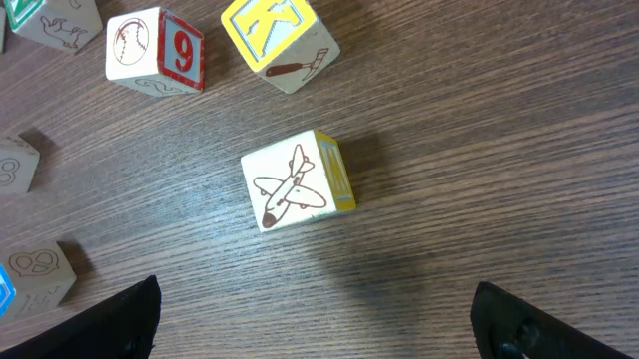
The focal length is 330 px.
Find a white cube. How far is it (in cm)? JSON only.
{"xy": [18, 155], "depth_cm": 19.7}
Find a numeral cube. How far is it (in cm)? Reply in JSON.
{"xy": [154, 43], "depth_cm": 13.8}
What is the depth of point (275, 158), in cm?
11.5
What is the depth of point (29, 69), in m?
0.214
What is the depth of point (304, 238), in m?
0.143
